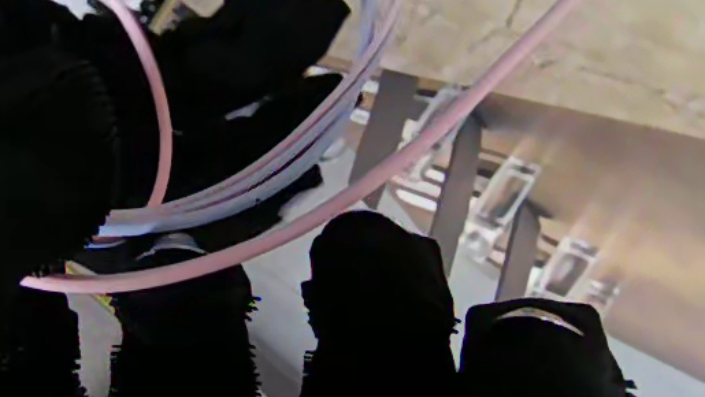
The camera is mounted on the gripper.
> Say which is nearer to the lens: point (x=55, y=70) or point (x=414, y=112).
point (x=55, y=70)
> depth check: point (x=600, y=13) vs point (x=633, y=195), which is farther
point (x=633, y=195)
> Estimate depth: point (x=471, y=278).
595 millimeters
